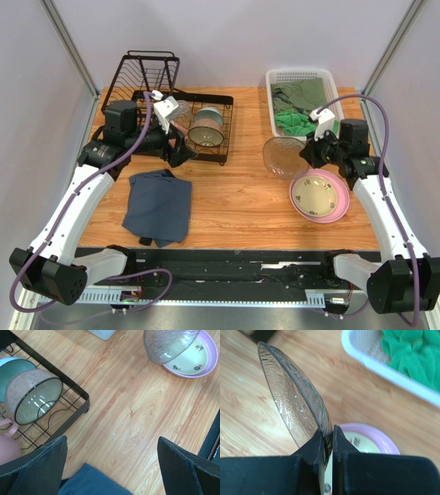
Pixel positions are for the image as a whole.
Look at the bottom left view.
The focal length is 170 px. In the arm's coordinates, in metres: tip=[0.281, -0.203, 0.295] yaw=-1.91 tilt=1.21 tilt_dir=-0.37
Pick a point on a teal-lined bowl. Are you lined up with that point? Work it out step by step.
Teal-lined bowl: pixel (6, 372)
Spot straight below the gripper: (103, 466)
Error right in the image ≈ -0.207 m
Error up in the image ≈ 0.174 m
Image right, in the arm's axes = (cos(yaw), sin(yaw)) = (cos(-1.91), sin(-1.91)) = (-0.333, -0.943)
Image up, in the arm's axes = (-sin(yaw), cos(yaw)) = (0.943, -0.333)
Move = error right × image right + error up × image up = -0.207 × (-0.333, -0.943) + 0.174 × (0.943, -0.333) = (0.233, 0.137) m
New position = tip + move = (0.281, -0.203) + (0.233, 0.137) = (0.514, -0.066) m
Length of the move = √(0.233² + 0.137²) = 0.270 m
Lined up (within 0.02 m)? 0.270 ≥ 0.02, so no
